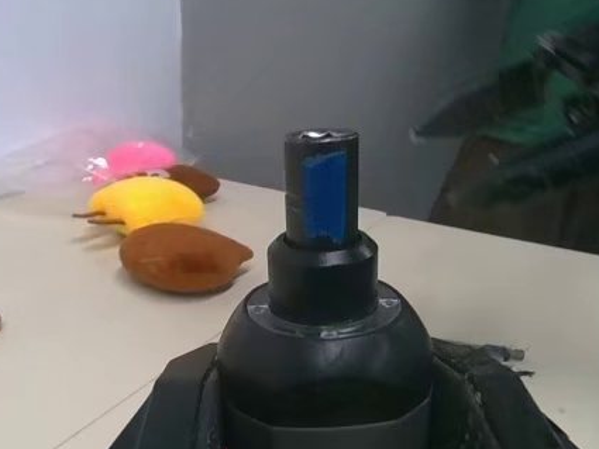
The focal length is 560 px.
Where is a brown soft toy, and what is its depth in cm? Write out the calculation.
Pixel: (171, 256)
Opposite edges: (120, 246), (238, 270)
Span in the image = √((238 - 120)² + (270 - 246)²) = 120 px
Real span ≈ 9.7 cm
Depth = focal length × real span / span in the image = 560 × 9.7 / 120 = 45.3 cm
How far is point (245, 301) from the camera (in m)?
0.089
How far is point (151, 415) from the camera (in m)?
0.074
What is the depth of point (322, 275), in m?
0.077
